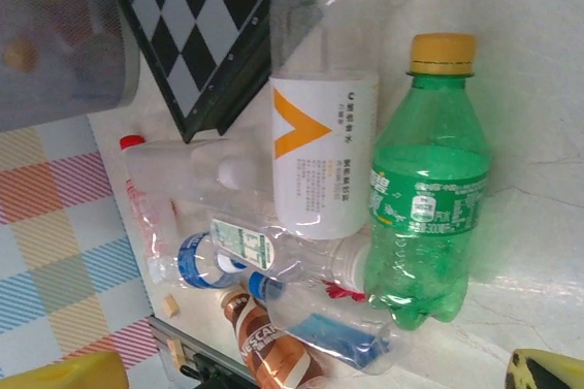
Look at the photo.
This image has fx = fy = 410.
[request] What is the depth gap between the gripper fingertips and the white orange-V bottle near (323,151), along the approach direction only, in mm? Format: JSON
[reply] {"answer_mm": 160}
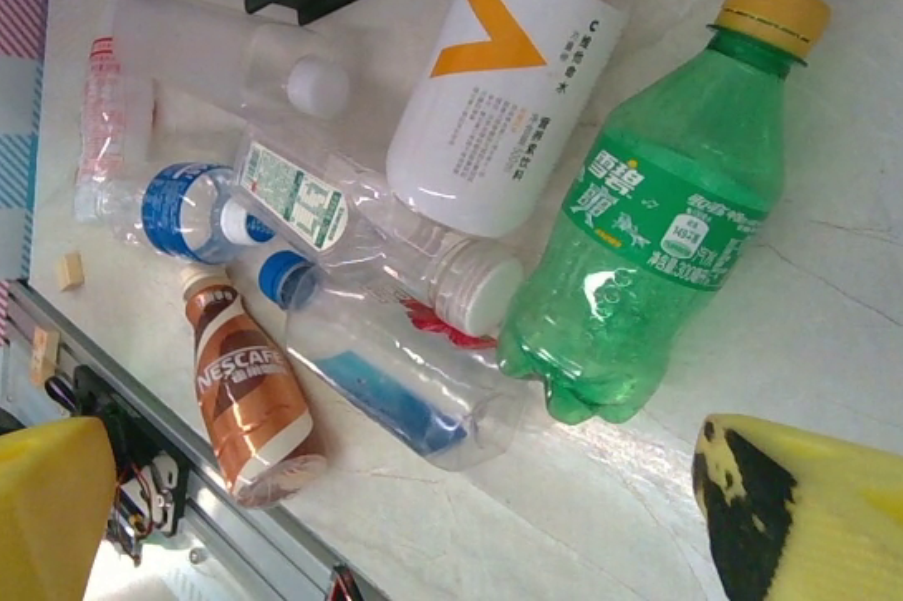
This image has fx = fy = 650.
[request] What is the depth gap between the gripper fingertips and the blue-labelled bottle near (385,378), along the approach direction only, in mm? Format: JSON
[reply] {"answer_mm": 161}
